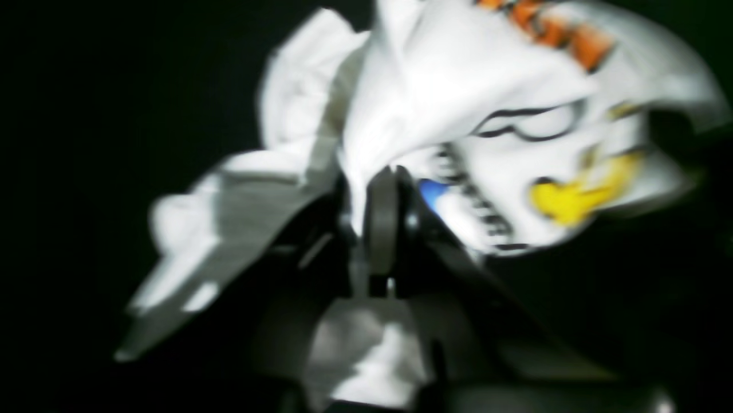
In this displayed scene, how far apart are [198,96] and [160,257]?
0.105 m

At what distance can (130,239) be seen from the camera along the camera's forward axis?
17.5 cm

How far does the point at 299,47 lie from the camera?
8.29 inches

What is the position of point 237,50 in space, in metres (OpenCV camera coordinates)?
(-0.094, -0.111, 0.216)

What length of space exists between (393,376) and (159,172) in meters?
0.181

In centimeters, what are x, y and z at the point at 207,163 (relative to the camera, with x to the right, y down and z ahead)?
(-10.3, -2.9, 19.2)

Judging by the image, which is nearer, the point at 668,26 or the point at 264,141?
the point at 264,141

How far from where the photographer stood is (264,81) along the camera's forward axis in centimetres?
21.3

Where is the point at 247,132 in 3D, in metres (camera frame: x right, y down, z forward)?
(-0.081, -0.050, 0.201)

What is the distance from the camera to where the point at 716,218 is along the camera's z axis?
222 millimetres

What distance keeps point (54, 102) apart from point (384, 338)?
24.7 centimetres

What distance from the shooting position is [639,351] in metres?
0.193

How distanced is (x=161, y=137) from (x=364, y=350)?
178 mm

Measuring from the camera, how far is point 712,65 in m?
0.269

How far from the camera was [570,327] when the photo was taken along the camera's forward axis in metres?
0.192

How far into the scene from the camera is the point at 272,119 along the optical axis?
0.656ft

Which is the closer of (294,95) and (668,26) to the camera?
(294,95)

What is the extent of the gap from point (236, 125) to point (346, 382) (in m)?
0.168

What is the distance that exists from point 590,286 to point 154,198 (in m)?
0.276

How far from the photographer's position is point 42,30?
19.9 cm

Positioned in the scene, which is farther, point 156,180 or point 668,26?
point 668,26
